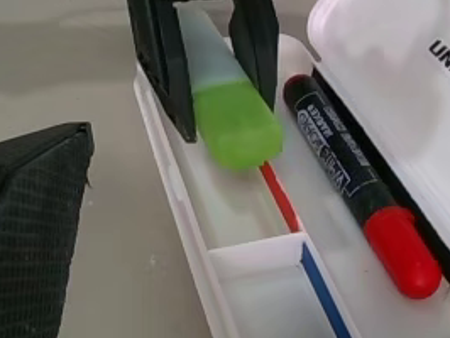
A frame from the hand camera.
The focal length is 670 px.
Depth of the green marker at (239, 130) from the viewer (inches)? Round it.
10 inches.
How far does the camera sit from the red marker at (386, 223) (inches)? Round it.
10 inches.
